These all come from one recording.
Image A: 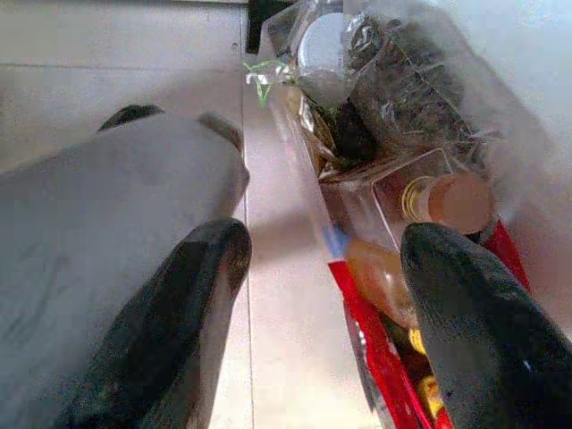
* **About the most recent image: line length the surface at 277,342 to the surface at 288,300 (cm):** 6.7
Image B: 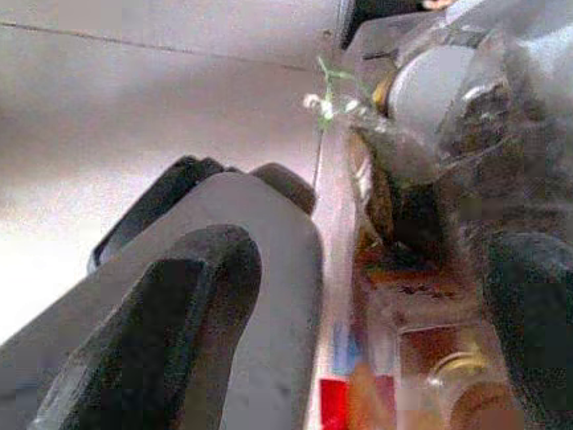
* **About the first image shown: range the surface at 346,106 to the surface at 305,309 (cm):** 32.7
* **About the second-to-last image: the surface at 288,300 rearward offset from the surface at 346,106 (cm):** 18.4
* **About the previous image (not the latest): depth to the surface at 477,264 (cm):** 7.3
